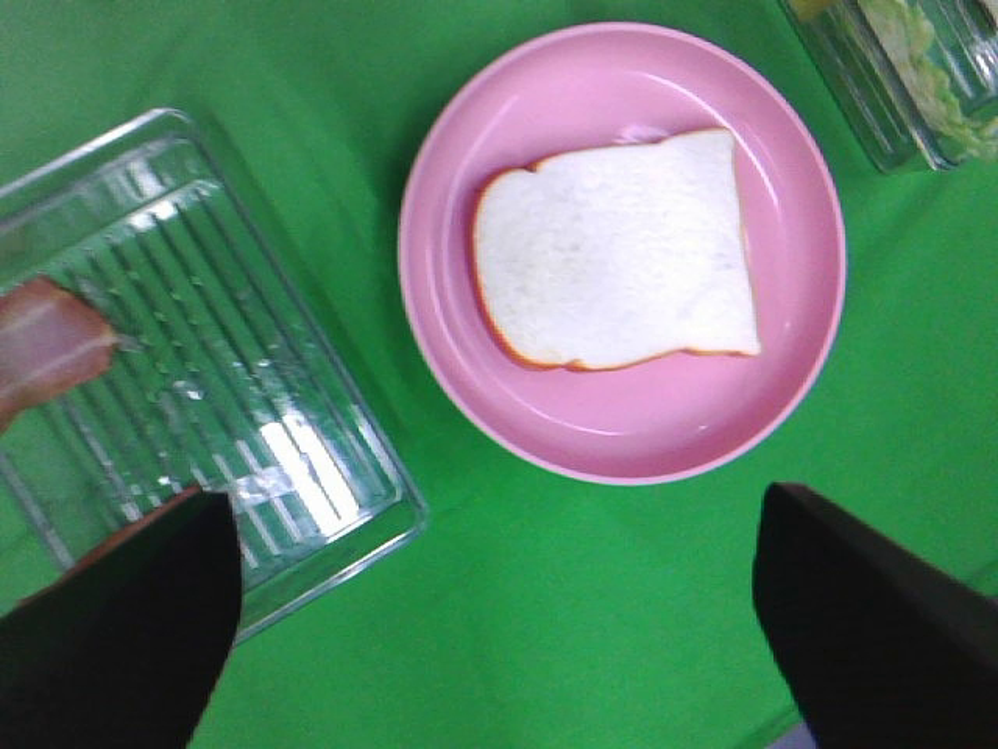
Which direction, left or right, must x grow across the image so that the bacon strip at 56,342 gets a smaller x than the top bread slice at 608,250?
right
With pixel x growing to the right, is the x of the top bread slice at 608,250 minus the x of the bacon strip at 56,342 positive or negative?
positive
